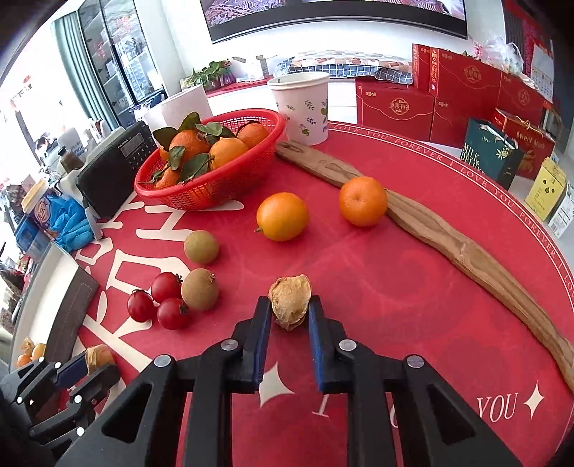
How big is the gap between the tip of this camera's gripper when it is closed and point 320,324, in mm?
41

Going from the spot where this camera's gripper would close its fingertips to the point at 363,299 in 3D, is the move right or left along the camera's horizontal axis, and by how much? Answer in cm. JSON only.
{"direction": "right", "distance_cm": 4.3}

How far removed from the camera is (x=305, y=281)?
0.384ft

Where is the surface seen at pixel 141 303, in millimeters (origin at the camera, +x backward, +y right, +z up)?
(-130, -106, -41)

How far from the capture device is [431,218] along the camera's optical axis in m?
0.14

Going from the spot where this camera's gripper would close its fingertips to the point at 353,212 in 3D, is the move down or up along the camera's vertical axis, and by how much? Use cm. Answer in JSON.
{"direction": "up", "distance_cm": 5.9}

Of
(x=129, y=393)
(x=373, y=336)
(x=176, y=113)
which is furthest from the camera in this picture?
(x=176, y=113)

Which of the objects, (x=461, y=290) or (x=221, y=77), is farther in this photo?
(x=221, y=77)

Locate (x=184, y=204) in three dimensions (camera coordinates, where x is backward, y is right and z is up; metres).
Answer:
(-0.177, -0.092, 0.037)

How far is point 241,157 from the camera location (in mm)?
151

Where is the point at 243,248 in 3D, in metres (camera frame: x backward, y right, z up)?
(-0.164, -0.034, -0.002)

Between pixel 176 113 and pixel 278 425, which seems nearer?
pixel 278 425

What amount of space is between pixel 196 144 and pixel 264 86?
4.579 ft

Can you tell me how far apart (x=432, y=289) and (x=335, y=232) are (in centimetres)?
8.0

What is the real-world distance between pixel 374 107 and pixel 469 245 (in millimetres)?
1107

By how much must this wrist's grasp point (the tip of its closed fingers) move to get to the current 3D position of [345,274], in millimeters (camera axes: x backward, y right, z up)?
(-8, 35, 18)

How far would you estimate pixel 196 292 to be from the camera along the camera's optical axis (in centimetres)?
12.3

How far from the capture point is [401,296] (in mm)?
120

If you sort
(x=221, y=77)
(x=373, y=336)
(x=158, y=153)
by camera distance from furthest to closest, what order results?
(x=221, y=77) > (x=158, y=153) > (x=373, y=336)

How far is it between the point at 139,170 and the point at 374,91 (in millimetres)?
1116

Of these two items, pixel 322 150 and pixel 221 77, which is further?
pixel 221 77

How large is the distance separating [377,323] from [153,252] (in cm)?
19.6

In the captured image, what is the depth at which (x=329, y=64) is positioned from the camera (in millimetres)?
933

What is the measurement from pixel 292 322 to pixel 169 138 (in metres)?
0.20

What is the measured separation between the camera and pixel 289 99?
0.20 m

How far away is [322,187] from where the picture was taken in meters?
0.19

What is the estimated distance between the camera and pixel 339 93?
1.11 meters
